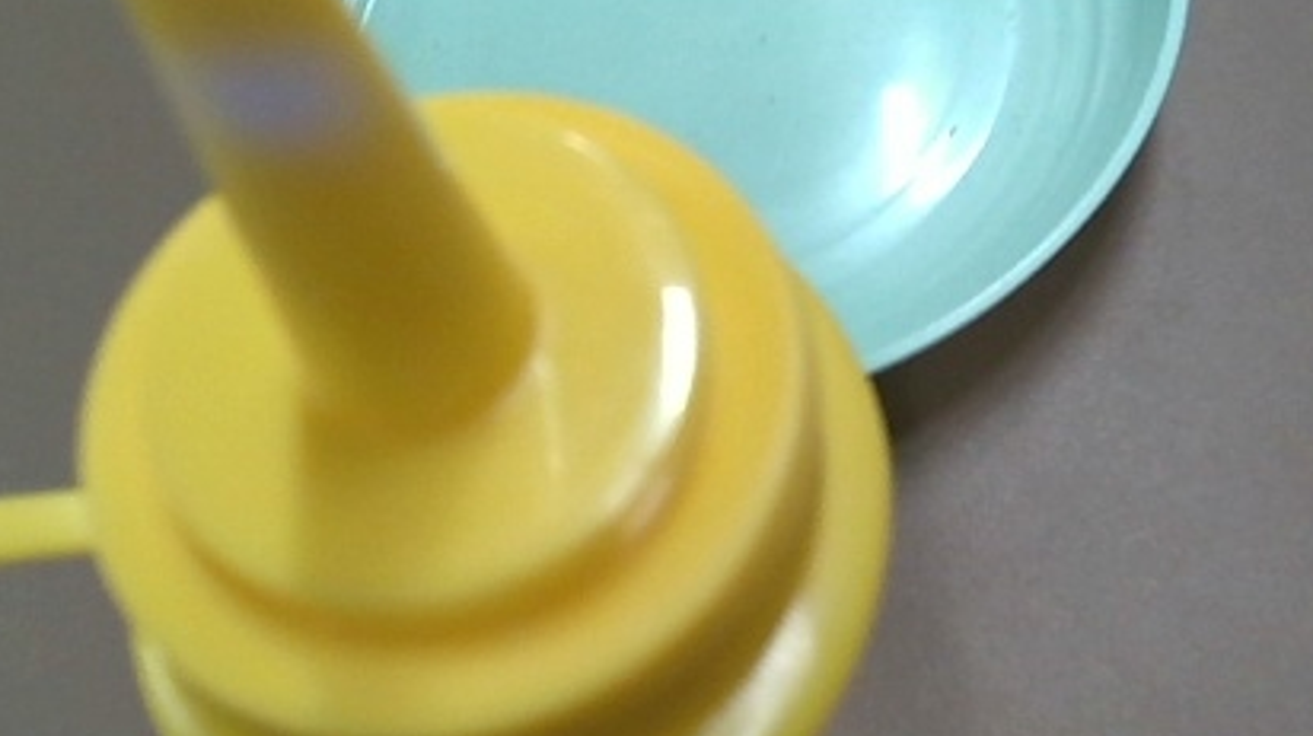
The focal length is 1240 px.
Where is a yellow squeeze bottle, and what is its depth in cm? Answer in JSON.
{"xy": [489, 466], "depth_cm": 6.0}
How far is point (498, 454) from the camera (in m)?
0.061
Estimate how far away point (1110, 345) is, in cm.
23.2
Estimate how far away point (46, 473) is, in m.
0.249
